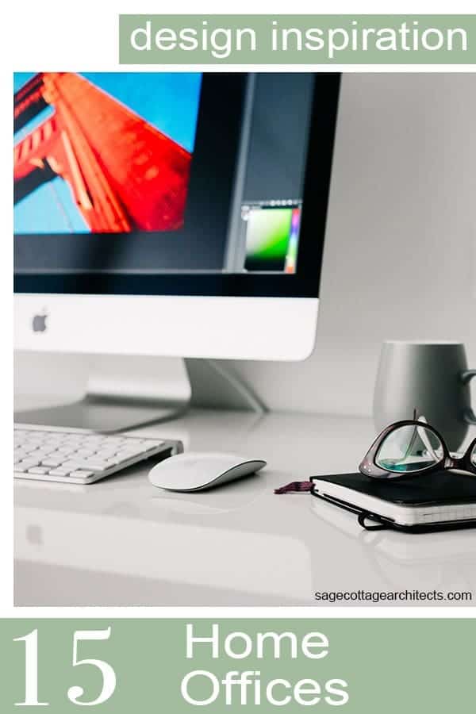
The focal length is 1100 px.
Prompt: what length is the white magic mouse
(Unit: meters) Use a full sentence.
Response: In real life, the white magic mouse is about 0.101 m long.

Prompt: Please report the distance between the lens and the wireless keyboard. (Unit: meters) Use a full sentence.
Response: The camera depth at the wireless keyboard is 1.012 m.

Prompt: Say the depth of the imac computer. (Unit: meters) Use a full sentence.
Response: From the look of it, the imac computer is 1.203 m from the camera.

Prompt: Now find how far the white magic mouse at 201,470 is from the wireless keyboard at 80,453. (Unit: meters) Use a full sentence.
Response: The Euclidean distance from the wireless keyboard at 80,453 to the white magic mouse at 201,470 measures 0.133 m.

